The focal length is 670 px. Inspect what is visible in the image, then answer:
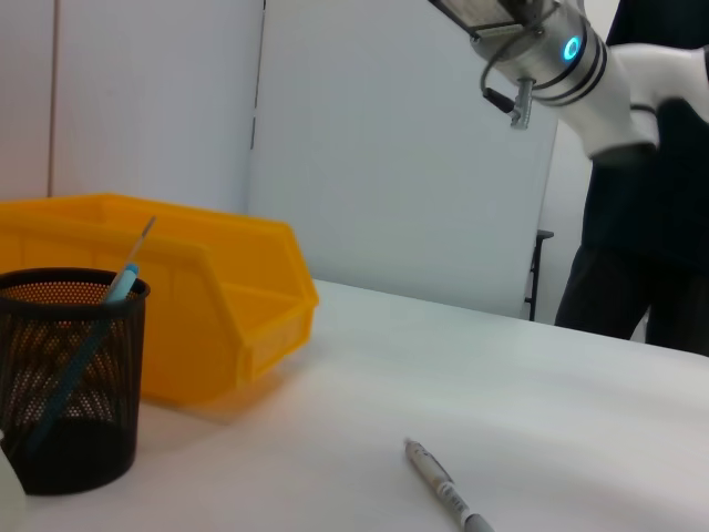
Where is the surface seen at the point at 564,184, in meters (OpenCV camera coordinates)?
(0.848, -0.328, 2.637)

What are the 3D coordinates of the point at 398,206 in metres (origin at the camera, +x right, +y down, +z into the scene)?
(0.069, -0.083, 0.898)

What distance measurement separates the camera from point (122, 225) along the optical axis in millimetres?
605

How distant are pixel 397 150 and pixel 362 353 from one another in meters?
0.348

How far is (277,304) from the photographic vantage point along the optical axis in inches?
22.23

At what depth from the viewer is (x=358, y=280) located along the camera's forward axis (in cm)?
93.5

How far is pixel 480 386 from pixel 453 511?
217mm

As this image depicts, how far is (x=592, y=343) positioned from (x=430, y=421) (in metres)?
0.334

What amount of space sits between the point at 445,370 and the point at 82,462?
0.342 metres

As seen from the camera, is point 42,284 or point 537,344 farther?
point 537,344

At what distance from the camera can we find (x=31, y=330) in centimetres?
33.6

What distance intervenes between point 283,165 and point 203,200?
0.142m

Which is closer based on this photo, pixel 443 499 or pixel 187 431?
pixel 443 499

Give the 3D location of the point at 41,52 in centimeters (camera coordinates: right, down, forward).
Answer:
(-24.2, -17.2, 54.1)

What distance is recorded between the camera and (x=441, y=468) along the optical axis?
16.41 inches

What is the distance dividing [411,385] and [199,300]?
0.209m

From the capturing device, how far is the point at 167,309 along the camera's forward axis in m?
0.460

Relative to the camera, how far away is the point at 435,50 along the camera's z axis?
0.846 metres

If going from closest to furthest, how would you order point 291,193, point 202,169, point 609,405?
point 609,405, point 202,169, point 291,193

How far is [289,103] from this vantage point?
3.031ft

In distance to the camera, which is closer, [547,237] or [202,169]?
[202,169]

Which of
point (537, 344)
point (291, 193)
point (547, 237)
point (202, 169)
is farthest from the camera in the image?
point (547, 237)

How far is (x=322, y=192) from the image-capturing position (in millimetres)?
930
